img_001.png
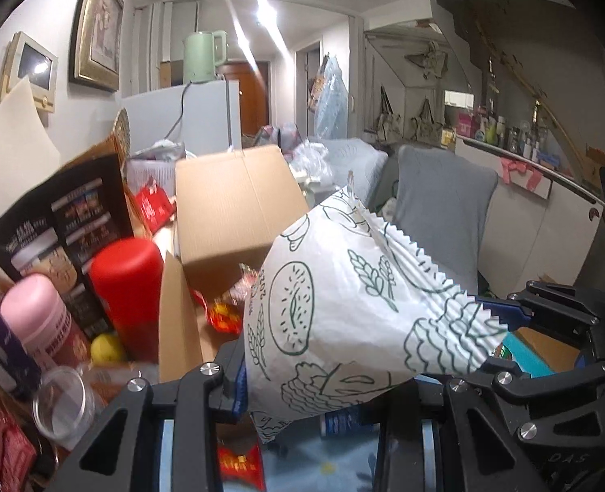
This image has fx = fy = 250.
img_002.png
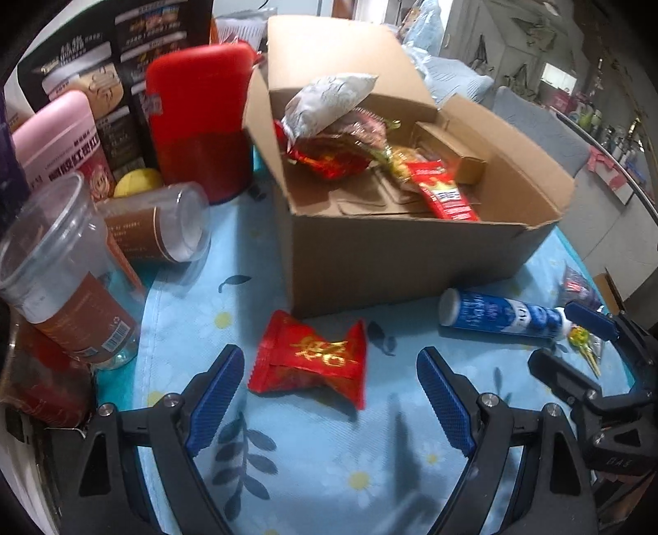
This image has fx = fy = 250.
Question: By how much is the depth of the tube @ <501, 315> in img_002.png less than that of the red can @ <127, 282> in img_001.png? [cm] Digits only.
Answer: 6.4

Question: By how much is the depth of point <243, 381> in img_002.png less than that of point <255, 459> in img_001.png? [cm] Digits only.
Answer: 2.8

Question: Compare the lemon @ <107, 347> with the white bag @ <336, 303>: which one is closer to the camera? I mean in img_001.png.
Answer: white bag

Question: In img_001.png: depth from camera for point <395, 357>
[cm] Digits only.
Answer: 4.8

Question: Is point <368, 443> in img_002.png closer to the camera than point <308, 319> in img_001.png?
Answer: no

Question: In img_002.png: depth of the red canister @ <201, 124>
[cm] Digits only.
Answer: 15.7

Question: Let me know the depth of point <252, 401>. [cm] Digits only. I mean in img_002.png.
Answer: 13.0

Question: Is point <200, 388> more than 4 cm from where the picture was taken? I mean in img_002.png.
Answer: yes

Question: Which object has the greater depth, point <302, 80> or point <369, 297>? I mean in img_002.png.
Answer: point <302, 80>

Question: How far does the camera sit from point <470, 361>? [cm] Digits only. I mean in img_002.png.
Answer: 15.8

